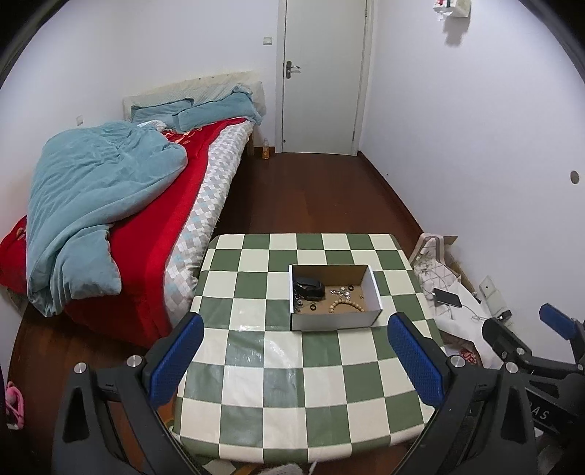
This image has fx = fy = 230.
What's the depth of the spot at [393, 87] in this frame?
It's about 134.0 centimetres away.
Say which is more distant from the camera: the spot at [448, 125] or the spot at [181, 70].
the spot at [181, 70]
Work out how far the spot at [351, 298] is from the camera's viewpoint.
Roughly 49.1 centimetres from the viewpoint.
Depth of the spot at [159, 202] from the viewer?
The depth is 66.2 centimetres.
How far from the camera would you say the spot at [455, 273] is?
I'd estimate 87.6 centimetres.
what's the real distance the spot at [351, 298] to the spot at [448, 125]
Best guess: 112.7 centimetres.
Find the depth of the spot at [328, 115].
Around 201.4 centimetres.
